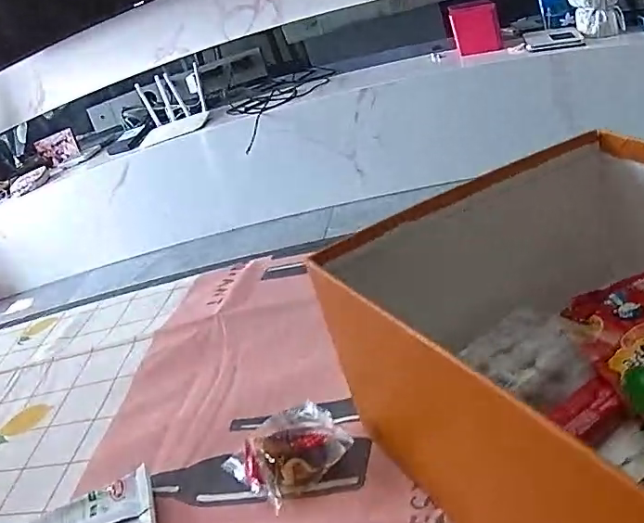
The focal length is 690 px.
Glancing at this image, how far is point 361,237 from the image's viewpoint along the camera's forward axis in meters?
0.36

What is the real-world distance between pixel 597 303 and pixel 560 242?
4.6 centimetres

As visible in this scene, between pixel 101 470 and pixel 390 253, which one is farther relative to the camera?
pixel 101 470

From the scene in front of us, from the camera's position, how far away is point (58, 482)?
45.2 centimetres

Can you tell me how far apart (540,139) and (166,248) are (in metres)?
1.07

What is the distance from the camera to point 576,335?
1.214 feet

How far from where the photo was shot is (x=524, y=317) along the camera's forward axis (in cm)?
40.1

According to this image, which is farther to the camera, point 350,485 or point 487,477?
point 350,485

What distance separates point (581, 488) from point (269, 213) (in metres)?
1.73

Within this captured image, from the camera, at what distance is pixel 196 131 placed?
1.82m

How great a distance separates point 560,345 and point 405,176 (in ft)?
4.80

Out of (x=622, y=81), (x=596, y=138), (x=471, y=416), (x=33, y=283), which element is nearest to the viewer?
(x=471, y=416)

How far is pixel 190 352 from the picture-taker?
0.55 m

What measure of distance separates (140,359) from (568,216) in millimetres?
355

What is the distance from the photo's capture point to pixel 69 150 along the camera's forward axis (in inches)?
84.56

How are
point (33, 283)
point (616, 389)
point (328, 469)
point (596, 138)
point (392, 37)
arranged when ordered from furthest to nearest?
point (33, 283) > point (392, 37) > point (596, 138) > point (328, 469) > point (616, 389)

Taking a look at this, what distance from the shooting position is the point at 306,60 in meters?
1.98

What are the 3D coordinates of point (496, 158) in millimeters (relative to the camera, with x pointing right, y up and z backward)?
(436, 274, -1733)

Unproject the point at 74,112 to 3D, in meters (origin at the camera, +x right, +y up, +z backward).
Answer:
(-0.790, 0.507, -2.126)

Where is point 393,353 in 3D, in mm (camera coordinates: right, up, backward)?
(30, -38, -287)

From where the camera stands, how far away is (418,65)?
1.79m

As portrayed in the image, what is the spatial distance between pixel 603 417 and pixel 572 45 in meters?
1.49
